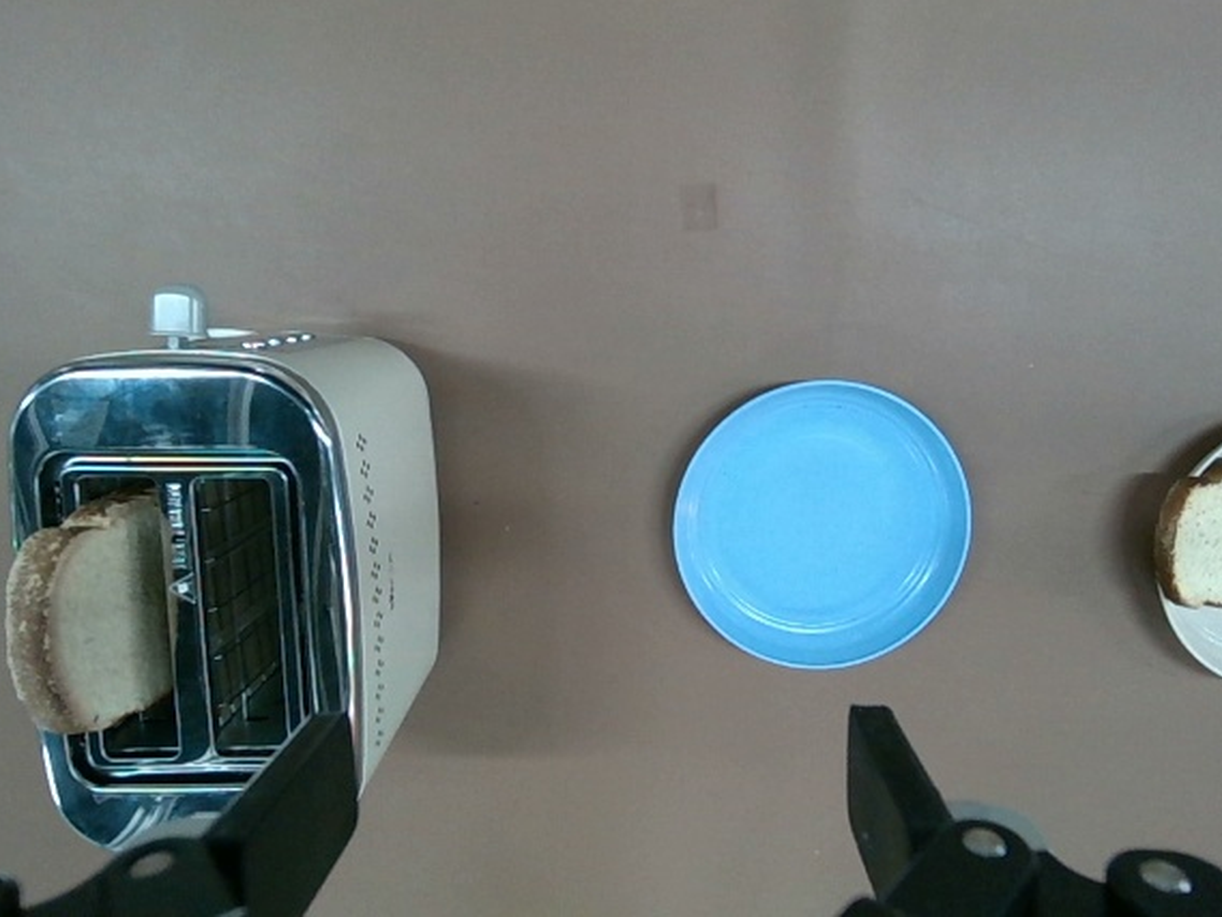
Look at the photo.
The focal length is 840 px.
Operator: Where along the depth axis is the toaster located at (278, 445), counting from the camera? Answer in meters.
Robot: 0.372 meters
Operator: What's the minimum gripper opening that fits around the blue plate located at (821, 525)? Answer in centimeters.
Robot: 19.8 centimeters
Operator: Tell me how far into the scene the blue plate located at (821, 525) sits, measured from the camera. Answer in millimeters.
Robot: 567 millimeters
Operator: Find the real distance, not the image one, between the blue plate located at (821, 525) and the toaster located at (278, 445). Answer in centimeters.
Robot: 34.8 centimeters
